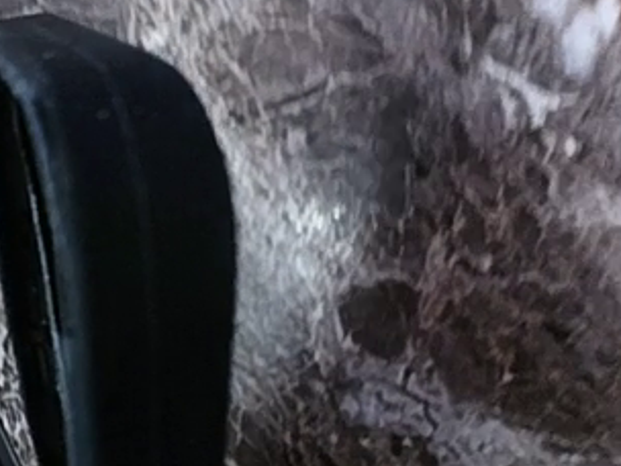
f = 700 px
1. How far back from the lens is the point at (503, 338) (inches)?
4.8 in
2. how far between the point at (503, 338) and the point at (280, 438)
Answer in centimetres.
5.4 cm
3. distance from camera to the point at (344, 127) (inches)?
5.5 in
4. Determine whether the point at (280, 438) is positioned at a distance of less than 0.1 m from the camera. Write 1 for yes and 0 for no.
0
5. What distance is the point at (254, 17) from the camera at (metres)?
0.154 m
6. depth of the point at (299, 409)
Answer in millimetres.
145 mm
